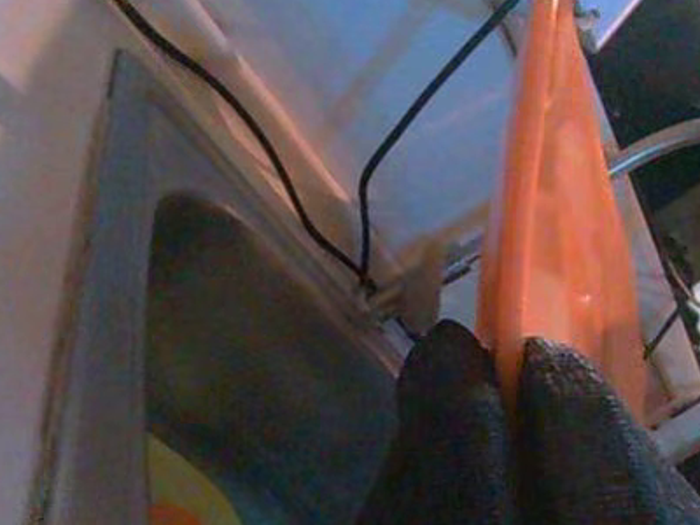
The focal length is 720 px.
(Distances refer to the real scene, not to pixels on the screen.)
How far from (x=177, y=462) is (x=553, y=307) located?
35.9 centimetres

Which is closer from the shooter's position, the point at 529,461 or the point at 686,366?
the point at 529,461

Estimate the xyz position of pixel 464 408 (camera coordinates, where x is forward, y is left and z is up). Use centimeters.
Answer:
(7.1, -1.2, -1.5)

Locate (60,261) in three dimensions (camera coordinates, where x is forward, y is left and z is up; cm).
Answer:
(22.6, 8.6, 0.0)

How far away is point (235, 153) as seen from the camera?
1.552 feet

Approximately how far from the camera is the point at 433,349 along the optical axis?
8.6cm

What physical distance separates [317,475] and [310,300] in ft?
0.554

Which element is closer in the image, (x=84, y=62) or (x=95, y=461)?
(x=95, y=461)

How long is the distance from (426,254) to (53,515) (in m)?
0.378

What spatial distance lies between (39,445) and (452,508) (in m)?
0.135

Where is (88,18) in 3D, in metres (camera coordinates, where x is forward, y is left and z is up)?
(0.371, 0.126, 0.118)

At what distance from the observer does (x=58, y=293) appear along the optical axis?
8.47 inches

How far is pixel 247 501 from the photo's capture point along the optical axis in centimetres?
54.2

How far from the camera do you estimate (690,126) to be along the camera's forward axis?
1.635 ft

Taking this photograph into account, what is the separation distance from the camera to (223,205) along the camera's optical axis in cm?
40.6

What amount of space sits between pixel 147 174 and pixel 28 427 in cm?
17.3

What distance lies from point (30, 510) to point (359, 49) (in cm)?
40.0

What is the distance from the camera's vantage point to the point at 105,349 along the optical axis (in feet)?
0.682

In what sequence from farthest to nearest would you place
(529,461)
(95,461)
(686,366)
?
1. (686,366)
2. (95,461)
3. (529,461)

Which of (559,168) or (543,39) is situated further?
(559,168)

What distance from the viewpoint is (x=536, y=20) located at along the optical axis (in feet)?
0.371

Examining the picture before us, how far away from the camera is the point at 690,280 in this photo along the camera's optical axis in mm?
684

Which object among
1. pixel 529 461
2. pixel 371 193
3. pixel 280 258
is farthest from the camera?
pixel 371 193
